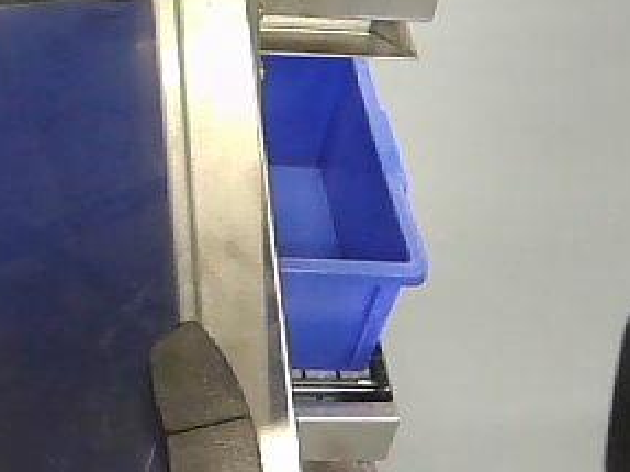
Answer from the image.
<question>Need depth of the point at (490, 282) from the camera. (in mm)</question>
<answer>1562</answer>
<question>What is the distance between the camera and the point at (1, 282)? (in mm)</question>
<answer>465</answer>
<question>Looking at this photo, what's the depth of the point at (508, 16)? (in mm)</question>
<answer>1996</answer>
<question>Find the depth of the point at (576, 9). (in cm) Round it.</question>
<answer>202</answer>
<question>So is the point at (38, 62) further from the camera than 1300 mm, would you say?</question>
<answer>no</answer>
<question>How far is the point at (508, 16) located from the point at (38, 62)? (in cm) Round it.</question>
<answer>154</answer>
